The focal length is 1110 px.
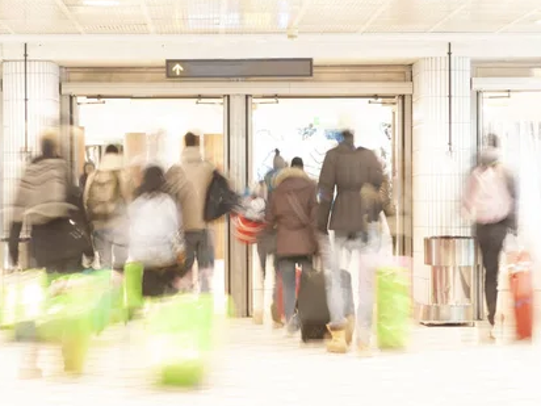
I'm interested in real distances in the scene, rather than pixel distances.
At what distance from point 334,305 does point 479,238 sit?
1.57 metres

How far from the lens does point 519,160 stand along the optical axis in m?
21.0

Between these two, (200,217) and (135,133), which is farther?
(135,133)

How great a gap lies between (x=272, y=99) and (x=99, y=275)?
476 cm

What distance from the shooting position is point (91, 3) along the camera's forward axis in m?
10.2

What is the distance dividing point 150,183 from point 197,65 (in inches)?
145

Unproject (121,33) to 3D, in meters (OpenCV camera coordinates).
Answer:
(-1.61, -1.83, 12.01)

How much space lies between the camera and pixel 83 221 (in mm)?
8121

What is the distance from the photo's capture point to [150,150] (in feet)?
47.5

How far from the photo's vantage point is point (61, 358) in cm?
889

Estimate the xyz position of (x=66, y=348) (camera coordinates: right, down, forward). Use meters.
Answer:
(-1.51, 1.08, 8.20)

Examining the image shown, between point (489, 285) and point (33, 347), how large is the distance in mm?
4202

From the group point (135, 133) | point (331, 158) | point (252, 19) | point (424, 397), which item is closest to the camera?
point (424, 397)

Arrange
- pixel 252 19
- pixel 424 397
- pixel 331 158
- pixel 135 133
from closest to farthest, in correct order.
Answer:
pixel 424 397 → pixel 331 158 → pixel 252 19 → pixel 135 133

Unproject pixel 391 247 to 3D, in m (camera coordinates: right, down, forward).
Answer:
(1.43, 0.53, 13.12)

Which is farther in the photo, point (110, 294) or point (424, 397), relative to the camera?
point (110, 294)

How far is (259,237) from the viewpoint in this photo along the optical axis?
11534mm

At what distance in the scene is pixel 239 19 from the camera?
11122 millimetres

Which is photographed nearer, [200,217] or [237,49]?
[200,217]

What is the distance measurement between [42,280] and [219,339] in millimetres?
2691

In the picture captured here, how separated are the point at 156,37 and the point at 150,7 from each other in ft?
5.98

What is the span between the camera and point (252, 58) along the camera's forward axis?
12376 mm

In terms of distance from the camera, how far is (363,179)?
9.13 metres
